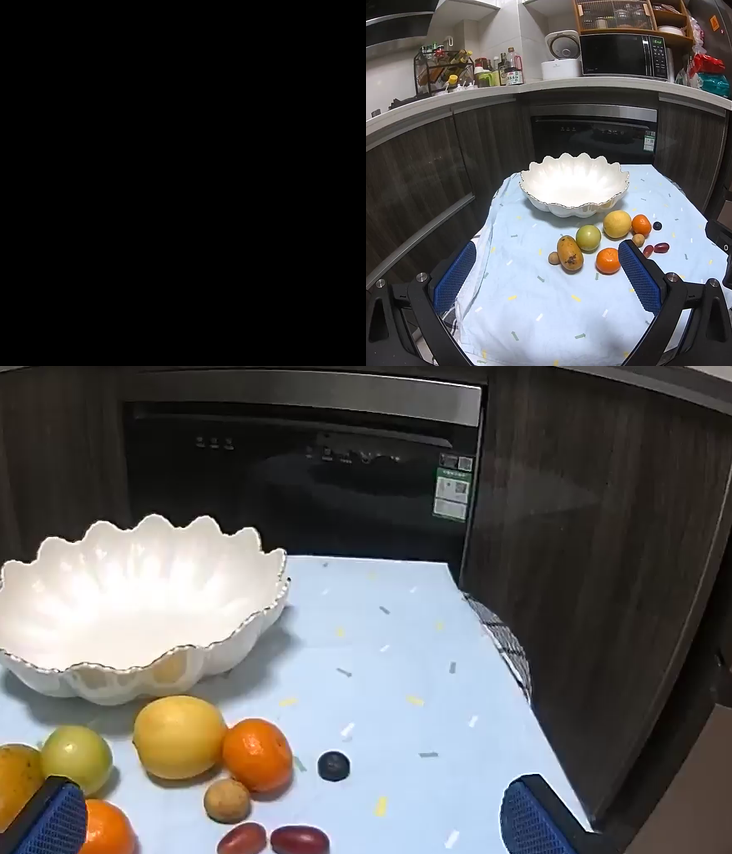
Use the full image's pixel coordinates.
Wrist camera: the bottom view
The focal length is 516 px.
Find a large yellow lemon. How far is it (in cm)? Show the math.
Location: (179, 736)
Edge pixels: (134, 746), (227, 730)
Span in pixels = sqrt((227 - 134)**2 + (746 - 730)**2) = 94 px
Actual span ~ 5.9 cm
Distance = focal length * actual span / span in pixels = 516 * 5.9 / 94 = 32.4 cm
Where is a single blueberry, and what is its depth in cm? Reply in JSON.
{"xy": [334, 765], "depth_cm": 32.1}
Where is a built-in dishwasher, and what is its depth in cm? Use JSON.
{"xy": [303, 473], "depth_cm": 68.9}
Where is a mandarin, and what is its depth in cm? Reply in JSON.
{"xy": [104, 838], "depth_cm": 24.6}
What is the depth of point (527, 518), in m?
0.567
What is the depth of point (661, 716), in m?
0.582
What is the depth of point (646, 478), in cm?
46.6
